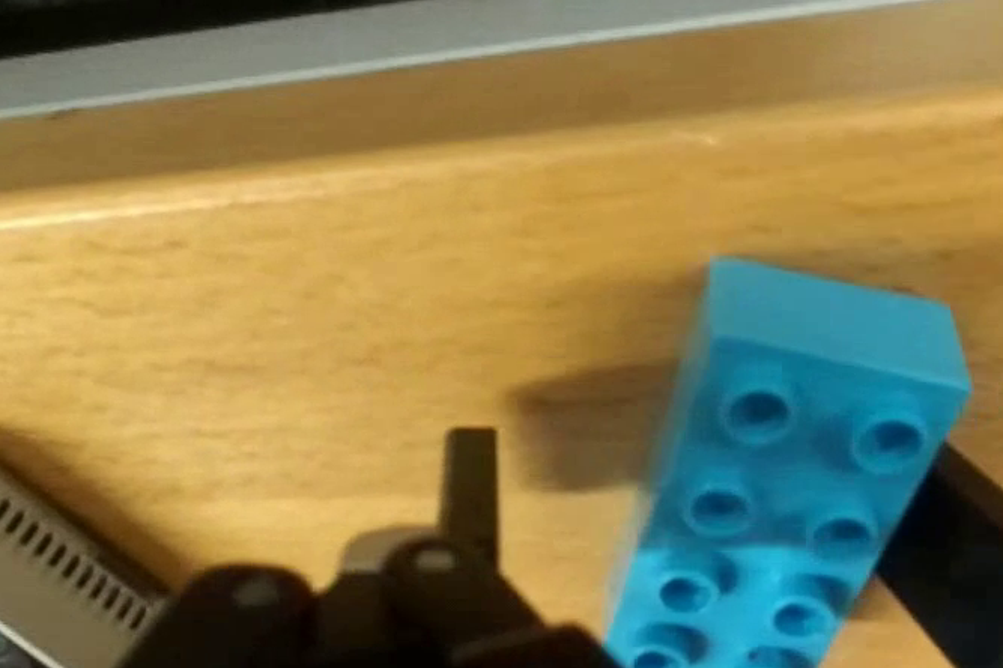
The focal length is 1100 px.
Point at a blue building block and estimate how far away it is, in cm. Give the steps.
Position in the image: (809, 459)
Opposite edges: (655, 453), (898, 525)
Size in pixels = √((898 - 655)² + (525 - 453)²) = 253 px
Actual size ≈ 3.4 cm
Distance = focal length × actual size / size in pixels = 1100 × 3.4 / 253 = 14.8 cm
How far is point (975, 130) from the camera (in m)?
0.14
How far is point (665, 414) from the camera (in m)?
0.17
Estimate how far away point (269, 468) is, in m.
0.19
